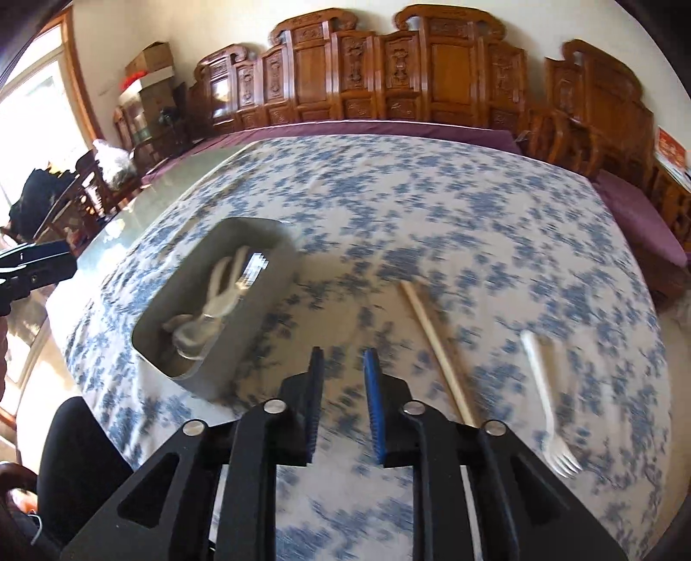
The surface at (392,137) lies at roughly fifty-eight centimetres from the camera.
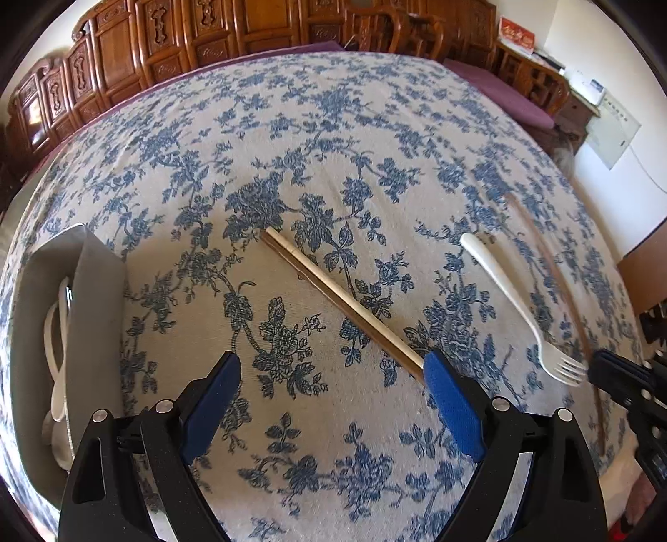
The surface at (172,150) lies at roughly twenty-two centimetres from the camera.
